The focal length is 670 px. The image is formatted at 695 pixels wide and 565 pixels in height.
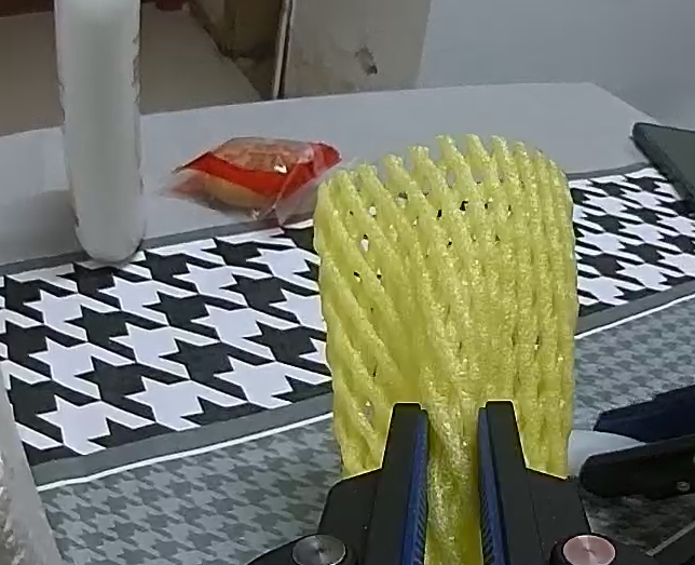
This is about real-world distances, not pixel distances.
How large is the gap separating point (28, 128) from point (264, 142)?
203.7 cm

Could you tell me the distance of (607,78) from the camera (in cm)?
157.7

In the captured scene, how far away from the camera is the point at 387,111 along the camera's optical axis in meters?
0.470

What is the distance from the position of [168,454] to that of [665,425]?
0.166 metres

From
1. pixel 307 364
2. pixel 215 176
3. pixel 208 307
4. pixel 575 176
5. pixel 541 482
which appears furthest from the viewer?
pixel 575 176

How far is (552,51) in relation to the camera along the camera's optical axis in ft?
4.767

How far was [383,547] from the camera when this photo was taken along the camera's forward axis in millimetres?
84

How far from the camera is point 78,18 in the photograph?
234 mm

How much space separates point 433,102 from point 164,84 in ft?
7.097

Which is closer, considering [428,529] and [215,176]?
[428,529]

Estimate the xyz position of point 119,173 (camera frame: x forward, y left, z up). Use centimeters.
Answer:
(27.8, 10.1, 4.6)

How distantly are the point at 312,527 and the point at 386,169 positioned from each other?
11.6 centimetres

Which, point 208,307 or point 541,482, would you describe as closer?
point 541,482

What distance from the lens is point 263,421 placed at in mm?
237

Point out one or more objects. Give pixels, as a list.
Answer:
- yellow foam net (445, 299)

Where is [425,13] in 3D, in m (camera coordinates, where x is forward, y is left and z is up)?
(1.298, -0.152, 0.558)

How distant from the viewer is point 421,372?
0.427ft

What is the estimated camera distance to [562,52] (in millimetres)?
1470
